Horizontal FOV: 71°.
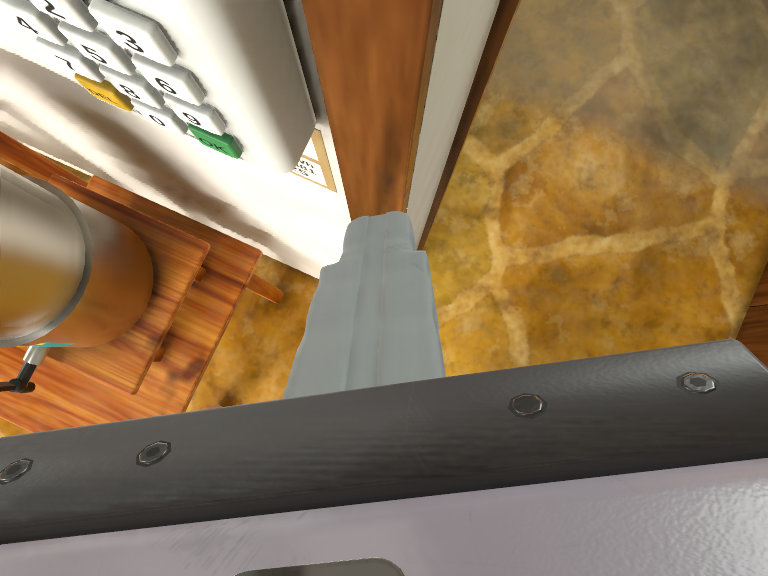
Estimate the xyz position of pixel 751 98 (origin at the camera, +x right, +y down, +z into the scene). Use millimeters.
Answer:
(1170, -603, 1701)

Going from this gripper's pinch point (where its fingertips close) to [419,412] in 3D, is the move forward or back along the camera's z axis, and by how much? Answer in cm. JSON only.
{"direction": "back", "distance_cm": 11.5}

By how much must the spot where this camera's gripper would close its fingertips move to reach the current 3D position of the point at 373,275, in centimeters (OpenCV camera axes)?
(-0.3, 1.1, -4.8)

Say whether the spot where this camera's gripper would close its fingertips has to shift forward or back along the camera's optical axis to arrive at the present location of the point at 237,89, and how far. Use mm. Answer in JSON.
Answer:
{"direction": "forward", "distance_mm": 59}

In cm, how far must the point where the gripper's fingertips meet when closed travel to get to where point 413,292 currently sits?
6.4

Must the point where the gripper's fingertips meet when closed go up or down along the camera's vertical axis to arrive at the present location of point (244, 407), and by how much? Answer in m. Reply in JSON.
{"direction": "down", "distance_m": 0.032}

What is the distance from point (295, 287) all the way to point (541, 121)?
93.1 cm

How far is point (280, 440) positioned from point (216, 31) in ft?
0.602

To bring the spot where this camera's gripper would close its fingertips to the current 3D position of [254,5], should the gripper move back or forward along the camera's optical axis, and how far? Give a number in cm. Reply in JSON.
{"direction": "forward", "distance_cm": 2.8}

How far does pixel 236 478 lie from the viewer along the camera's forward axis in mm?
66

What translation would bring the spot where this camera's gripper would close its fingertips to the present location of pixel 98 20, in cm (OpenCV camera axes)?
(-11.2, -9.1, 2.5)

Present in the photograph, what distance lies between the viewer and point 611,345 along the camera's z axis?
1600 mm

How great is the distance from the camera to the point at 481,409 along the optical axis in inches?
2.71

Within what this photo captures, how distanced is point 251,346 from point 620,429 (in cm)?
159.8

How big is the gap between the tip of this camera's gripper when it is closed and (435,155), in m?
0.386

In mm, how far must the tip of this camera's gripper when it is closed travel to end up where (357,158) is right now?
197

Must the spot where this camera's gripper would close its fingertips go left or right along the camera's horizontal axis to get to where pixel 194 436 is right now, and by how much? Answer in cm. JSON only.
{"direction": "left", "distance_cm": 2.6}

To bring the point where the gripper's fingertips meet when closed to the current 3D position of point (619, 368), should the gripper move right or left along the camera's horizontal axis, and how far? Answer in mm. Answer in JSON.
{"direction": "right", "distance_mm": 31}

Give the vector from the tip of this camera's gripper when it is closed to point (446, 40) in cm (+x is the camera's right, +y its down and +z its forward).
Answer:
(3.0, -10.5, 7.2)

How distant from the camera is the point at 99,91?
0.320m
